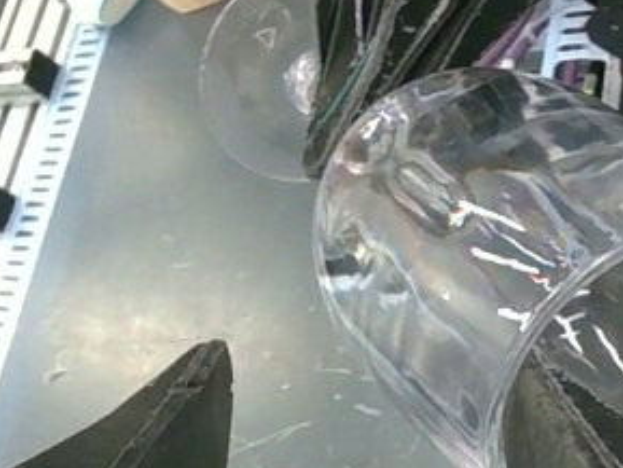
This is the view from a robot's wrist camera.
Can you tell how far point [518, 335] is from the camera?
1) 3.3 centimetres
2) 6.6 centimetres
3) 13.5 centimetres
3)
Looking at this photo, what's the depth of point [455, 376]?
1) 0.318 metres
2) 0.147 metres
2)
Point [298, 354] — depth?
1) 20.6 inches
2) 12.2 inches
1)
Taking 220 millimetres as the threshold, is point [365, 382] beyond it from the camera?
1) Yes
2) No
1)
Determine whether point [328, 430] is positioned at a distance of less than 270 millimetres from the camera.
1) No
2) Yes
1)
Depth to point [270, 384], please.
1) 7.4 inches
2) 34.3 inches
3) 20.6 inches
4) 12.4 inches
3)
